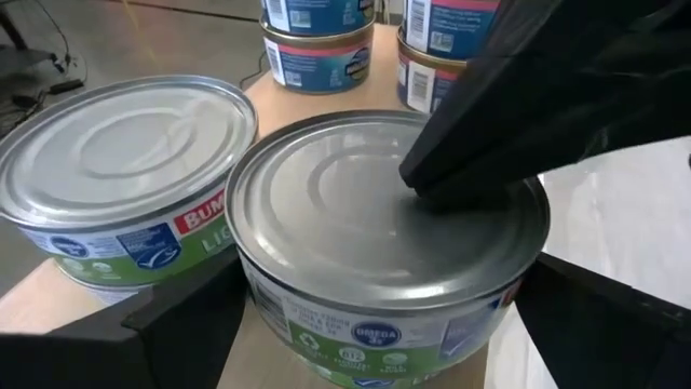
- the point at (581,184) camera range (centimetres): 40
- closest to lens, the point at (146,165) or the point at (71,283): point at (146,165)
- more distant of the point at (577,344) / the point at (146,137): point at (146,137)
- line length the point at (581,184) to the point at (577,344) (centimetres): 39
